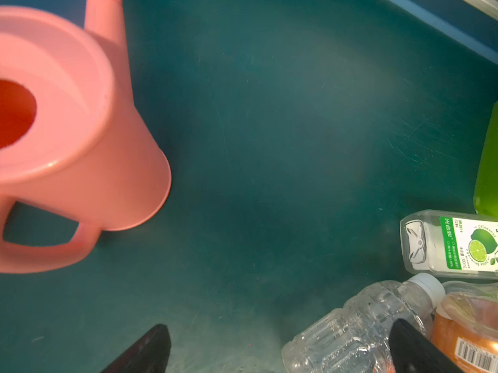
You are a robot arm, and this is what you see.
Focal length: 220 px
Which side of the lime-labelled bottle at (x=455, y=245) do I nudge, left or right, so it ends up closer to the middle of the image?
Right.
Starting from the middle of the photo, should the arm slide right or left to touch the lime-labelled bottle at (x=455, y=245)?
Right.
